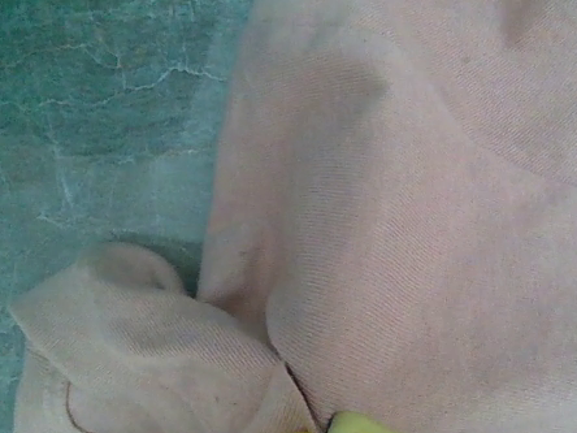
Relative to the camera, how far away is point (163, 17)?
14.9 cm

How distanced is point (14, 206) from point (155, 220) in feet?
0.142

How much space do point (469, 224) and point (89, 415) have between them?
11.7 centimetres

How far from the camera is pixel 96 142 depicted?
0.155 m

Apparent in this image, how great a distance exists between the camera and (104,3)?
0.492ft

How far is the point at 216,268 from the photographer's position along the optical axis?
13.7 cm

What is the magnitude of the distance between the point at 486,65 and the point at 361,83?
1.61 inches

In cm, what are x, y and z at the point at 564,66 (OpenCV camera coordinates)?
(7.5, -4.1, 13.8)

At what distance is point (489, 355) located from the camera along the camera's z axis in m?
0.121

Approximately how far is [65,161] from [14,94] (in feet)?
0.077

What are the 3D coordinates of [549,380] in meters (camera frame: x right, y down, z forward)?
(0.065, 0.041, 0.121)

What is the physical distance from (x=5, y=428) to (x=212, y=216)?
0.351 ft

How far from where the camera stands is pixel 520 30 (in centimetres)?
13.7

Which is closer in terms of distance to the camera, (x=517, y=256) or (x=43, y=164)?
(x=517, y=256)

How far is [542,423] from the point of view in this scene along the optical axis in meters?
0.125

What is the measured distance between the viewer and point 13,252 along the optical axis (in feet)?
0.530

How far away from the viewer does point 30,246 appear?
0.161m

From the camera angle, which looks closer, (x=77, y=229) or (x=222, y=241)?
(x=222, y=241)

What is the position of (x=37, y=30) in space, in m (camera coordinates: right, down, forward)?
(-0.071, -0.052, 0.152)

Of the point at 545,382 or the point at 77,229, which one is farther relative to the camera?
the point at 77,229
